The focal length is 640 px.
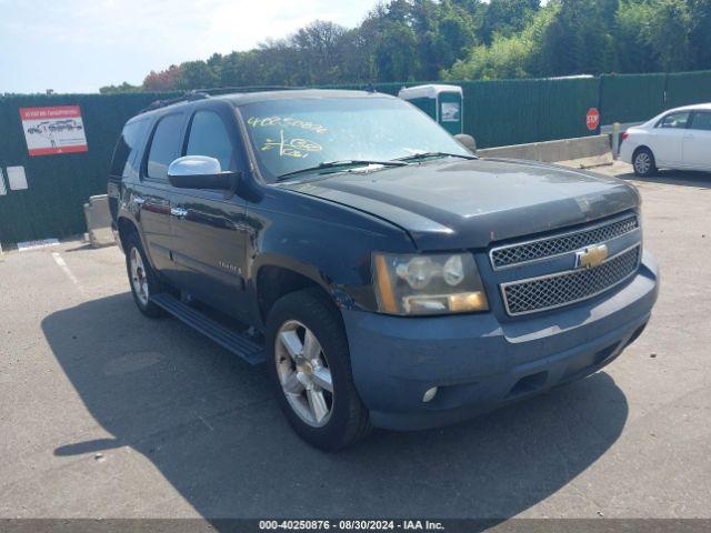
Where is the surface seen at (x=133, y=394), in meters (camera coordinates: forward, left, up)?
(4.42, 1.53, -0.89)

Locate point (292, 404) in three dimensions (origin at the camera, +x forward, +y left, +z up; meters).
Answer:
(3.58, 0.35, -0.77)

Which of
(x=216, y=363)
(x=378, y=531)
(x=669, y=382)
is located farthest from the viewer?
(x=216, y=363)

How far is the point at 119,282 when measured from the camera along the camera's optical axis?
25.8ft

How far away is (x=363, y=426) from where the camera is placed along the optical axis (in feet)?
10.5

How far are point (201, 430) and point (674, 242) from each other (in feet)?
20.9

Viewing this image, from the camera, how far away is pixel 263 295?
3857mm

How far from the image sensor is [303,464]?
336 centimetres

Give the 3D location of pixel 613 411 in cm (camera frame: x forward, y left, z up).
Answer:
(369, -149, -84)

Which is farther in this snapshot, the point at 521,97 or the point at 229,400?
the point at 521,97

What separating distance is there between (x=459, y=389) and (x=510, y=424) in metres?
0.94

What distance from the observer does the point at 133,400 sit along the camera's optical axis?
433cm

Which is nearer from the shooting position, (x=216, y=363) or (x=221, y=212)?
(x=221, y=212)

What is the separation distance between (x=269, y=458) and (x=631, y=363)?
2530 millimetres

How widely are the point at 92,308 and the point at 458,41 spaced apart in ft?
254

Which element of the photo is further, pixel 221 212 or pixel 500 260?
pixel 221 212

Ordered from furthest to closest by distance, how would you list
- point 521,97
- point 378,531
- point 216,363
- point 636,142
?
point 521,97, point 636,142, point 216,363, point 378,531

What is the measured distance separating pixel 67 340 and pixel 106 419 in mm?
1960

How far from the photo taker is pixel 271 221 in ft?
11.7

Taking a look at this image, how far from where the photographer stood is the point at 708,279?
6.20 metres

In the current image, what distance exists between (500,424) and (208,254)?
222cm

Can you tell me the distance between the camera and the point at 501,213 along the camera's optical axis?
9.68ft

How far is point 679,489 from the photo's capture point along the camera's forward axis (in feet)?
9.65
